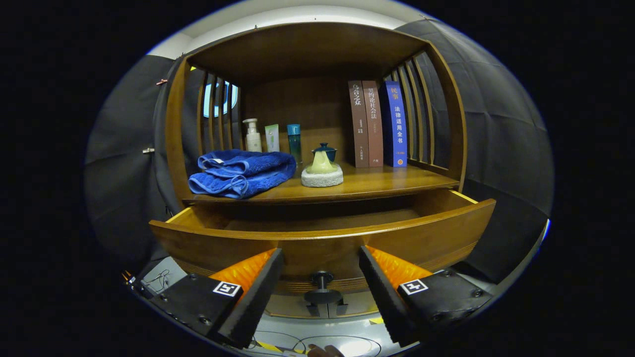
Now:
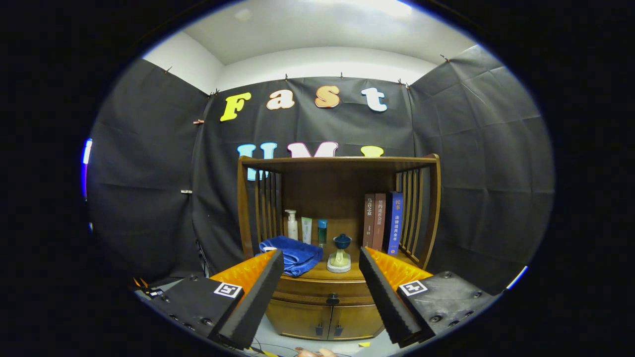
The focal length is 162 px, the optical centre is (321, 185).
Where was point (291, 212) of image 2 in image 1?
[251, 121]
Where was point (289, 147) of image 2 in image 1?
hidden
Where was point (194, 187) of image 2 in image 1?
[156, 144]
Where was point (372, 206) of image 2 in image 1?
[360, 94]
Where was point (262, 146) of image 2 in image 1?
hidden
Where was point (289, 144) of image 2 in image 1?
hidden
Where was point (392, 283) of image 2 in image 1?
on the gripper
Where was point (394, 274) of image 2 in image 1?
on the gripper
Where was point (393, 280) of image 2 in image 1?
on the gripper
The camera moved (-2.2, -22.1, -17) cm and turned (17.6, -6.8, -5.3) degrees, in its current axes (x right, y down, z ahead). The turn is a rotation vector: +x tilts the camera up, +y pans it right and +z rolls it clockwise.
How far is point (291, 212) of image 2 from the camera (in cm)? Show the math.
Match in image 1: (251, 121)
Lens distortion: too large to triangulate
Estimated depth: about 66.9 cm
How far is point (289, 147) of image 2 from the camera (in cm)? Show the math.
Match in image 1: hidden, so can't triangulate
Estimated depth: about 107.7 cm
